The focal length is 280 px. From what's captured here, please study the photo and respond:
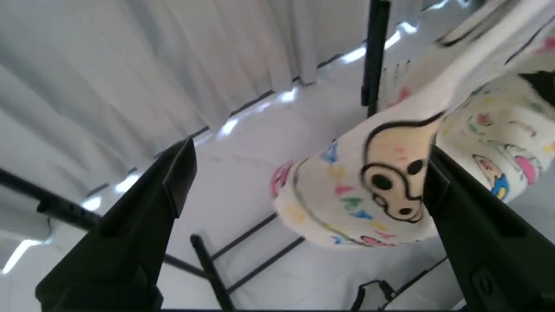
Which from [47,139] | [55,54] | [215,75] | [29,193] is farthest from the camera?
[215,75]

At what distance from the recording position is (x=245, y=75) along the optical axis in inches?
55.77

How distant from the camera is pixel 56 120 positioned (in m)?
1.064

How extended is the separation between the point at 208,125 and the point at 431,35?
1302 mm

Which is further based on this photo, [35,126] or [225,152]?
[225,152]

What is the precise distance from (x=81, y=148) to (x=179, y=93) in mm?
475

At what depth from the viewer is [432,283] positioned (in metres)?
0.733

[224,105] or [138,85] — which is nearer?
[138,85]

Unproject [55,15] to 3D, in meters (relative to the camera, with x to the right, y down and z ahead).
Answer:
(-0.651, -0.424, 0.833)

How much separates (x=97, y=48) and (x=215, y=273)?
3.026 ft

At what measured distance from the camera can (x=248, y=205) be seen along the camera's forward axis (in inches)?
48.56

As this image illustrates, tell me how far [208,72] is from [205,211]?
633 millimetres

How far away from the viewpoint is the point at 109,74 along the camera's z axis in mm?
1098

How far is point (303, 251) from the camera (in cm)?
108.8

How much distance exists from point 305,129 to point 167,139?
0.692 meters

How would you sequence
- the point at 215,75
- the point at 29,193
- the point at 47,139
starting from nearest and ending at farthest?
the point at 29,193, the point at 47,139, the point at 215,75

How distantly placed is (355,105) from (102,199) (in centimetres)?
133.6

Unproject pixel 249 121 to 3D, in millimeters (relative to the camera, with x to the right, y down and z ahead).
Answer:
(-132, -188, 1475)

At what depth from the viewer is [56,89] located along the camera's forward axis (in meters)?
1.002

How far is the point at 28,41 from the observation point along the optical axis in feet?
2.781

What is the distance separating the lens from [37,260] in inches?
50.38

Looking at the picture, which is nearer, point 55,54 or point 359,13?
point 55,54

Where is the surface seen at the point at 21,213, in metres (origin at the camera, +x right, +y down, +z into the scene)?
(-1.126, 0.247, 1.252)
